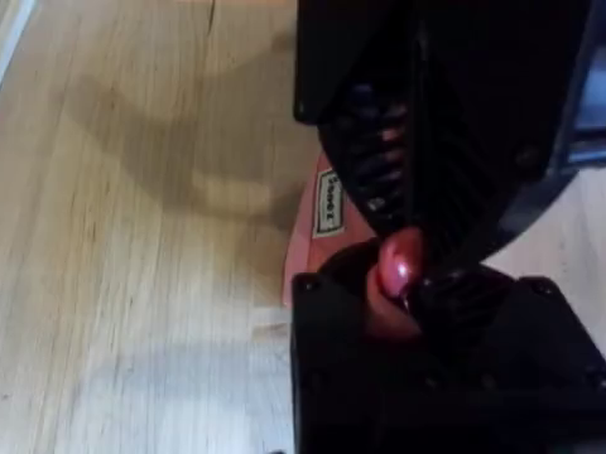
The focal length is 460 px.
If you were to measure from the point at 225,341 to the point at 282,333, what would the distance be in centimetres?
3.3

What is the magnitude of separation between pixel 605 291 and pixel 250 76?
0.261m

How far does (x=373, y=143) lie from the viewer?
154mm

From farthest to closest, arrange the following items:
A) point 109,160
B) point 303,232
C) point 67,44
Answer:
1. point 67,44
2. point 109,160
3. point 303,232

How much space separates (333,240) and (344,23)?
0.105 metres

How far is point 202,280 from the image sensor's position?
0.271m

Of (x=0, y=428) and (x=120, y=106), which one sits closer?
(x=0, y=428)

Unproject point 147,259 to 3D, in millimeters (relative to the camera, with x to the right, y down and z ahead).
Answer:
(-94, 19, 273)

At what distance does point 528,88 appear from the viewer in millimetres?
94

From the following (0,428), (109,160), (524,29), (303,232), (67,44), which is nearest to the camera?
(524,29)

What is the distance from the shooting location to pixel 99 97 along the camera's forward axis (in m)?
0.306

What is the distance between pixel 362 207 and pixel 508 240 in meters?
0.050

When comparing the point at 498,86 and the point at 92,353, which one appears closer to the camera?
the point at 498,86

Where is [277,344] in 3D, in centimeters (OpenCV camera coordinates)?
(-1.5, 6.8, 26.2)

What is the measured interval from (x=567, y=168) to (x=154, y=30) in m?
0.305

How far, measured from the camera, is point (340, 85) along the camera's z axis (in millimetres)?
139

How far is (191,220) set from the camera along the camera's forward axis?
28.2 centimetres

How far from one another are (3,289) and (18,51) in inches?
6.66

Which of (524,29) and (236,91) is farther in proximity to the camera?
(236,91)

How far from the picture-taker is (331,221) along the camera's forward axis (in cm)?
21.6

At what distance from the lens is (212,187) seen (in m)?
0.289

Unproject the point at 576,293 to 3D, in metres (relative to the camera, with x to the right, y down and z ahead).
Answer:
(0.162, 0.039, 0.280)

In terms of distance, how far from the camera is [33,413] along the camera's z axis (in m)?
0.244
